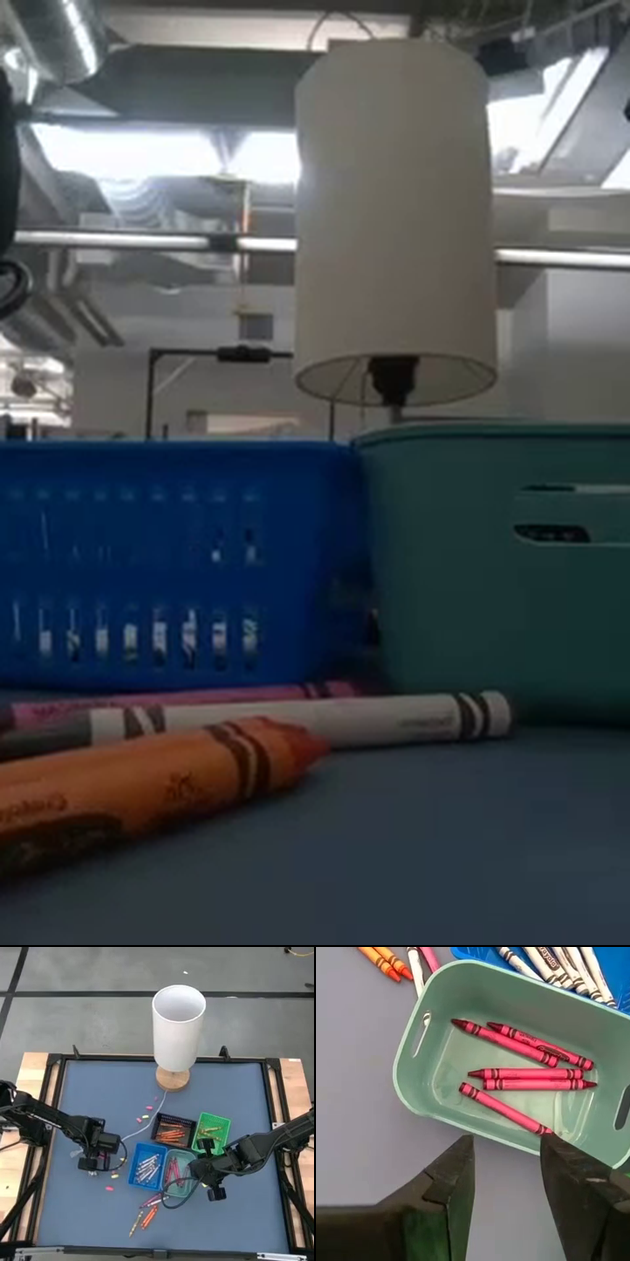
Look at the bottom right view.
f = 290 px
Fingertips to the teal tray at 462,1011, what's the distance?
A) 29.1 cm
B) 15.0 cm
B
